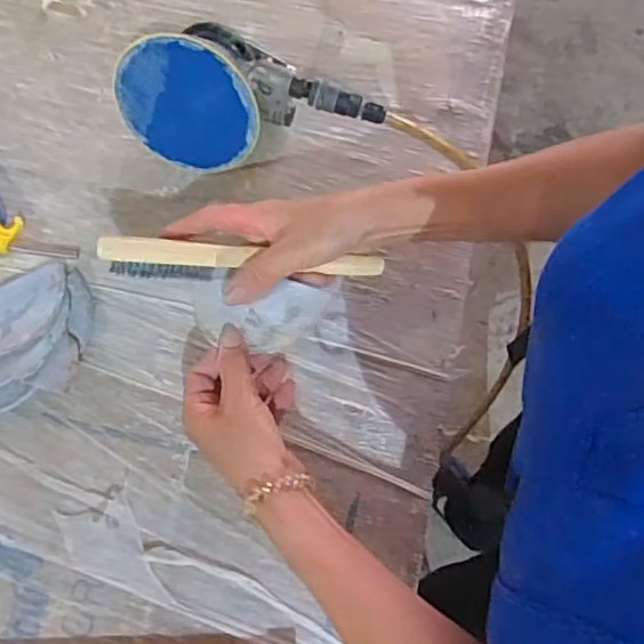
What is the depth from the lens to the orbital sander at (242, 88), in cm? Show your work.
Edges: (114, 73), (386, 113)
Actual size across the view ≈ 22.4 cm
Size in pixels = √((386 - 114)² + (113 - 73)²) = 275 px
Focal length ≈ 660 px
Depth = focal length · actual size / size in pixels = 660 · 22.4 / 275 = 53.8 cm
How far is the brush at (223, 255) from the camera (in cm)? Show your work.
Edges: (97, 248), (385, 266)
Actual size across the view ≈ 20.6 cm
Size in pixels = √((385 - 97)² + (266 - 248)²) = 289 px
Depth = focal length · actual size / size in pixels = 660 · 20.6 / 289 = 47.0 cm
